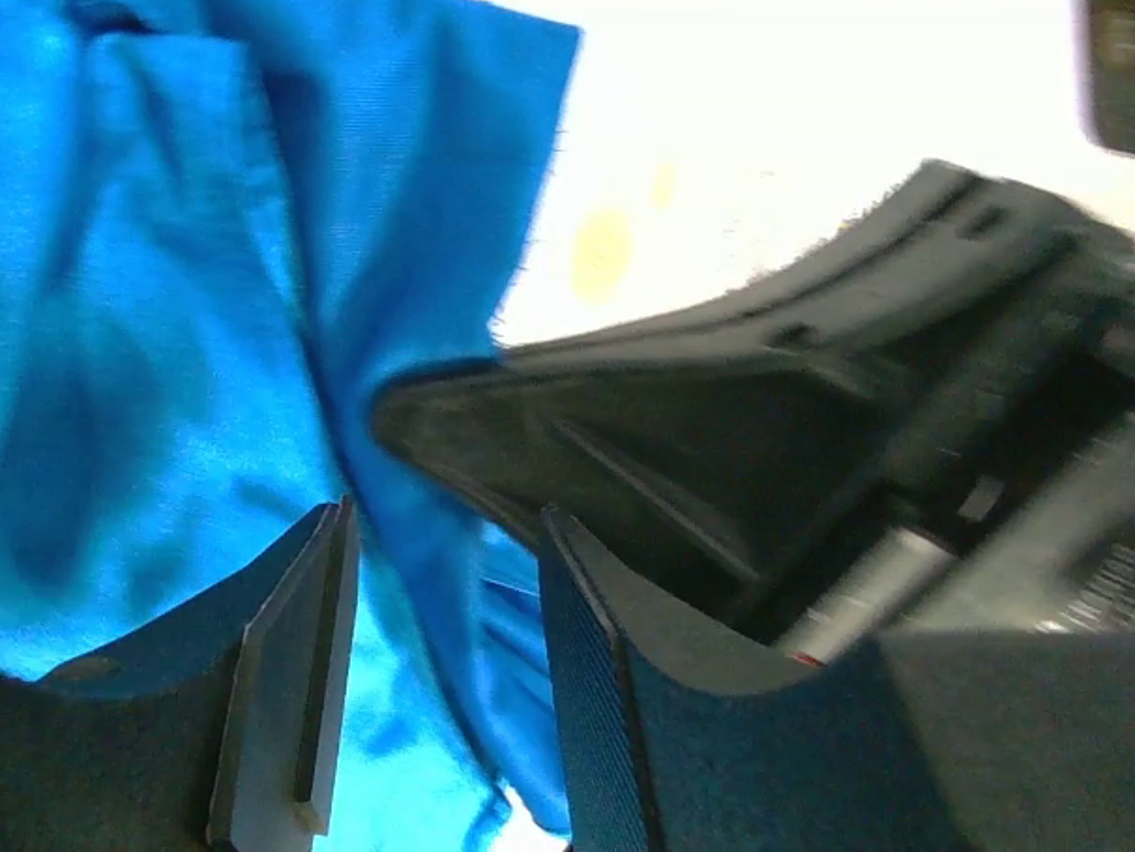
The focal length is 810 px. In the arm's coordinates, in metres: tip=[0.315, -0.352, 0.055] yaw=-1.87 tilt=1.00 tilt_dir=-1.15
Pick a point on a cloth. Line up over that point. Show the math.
Cloth: pixel (103, 197)
Where the gripper would land: (321, 470)
Error right in the picture ≈ -0.038 m
Error up in the picture ≈ 0.056 m
Picture right, in the arm's axes = (cos(yaw), sin(yaw)) = (cos(-1.87), sin(-1.87)) = (-0.295, -0.956)
Picture up, in the arm's axes = (-sin(yaw), cos(yaw)) = (0.956, -0.295)
Move = error right · picture right + error up · picture up = -0.038 · (-0.295, -0.956) + 0.056 · (0.956, -0.295) = (0.065, 0.020) m
New position = tip + move = (0.315, -0.352) + (0.065, 0.020) = (0.380, -0.332) m
Distance to move = √(0.065² + 0.020²) = 0.068 m
Already lined up (within 0.02 m)? 0.068 ≥ 0.02, so no
